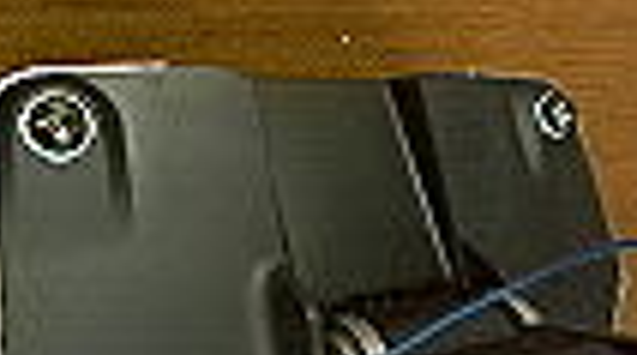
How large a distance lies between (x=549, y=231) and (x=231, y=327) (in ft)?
1.268

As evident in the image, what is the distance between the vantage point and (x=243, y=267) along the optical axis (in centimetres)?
45.4

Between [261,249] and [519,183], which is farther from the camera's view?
[519,183]

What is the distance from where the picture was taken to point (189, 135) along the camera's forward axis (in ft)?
1.562

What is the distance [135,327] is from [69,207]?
0.106 m

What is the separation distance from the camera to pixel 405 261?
0.558 metres

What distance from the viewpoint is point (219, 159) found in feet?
1.575

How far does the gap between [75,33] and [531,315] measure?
637 mm

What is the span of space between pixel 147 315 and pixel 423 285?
0.279 m

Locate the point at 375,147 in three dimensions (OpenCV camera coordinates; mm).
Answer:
(62, -32, 604)

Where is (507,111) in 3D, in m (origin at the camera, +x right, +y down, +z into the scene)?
(0.221, -0.077, 0.647)

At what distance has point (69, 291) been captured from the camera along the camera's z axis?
15.84 inches

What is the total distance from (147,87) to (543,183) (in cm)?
44.8

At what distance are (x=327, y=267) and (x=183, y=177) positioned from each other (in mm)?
159

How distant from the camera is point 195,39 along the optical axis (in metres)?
0.645

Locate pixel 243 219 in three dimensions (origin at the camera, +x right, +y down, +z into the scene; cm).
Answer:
(-6.5, 3.7, 46.9)

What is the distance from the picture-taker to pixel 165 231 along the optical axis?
44.2 centimetres

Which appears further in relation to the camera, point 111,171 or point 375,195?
point 375,195

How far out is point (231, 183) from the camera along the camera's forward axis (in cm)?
47.6

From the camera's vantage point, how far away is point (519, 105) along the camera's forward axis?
2.151 ft

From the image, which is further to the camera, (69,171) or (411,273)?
(411,273)
